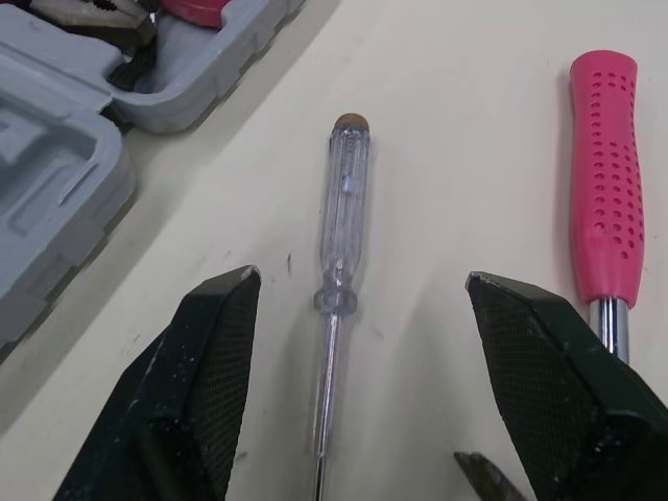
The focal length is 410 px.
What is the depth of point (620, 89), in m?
0.149
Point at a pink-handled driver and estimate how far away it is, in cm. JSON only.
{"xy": [609, 216], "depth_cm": 12.7}
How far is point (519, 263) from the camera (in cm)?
13.5
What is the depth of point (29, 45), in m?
0.137
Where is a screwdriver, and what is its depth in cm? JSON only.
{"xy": [341, 237], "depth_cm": 13.4}
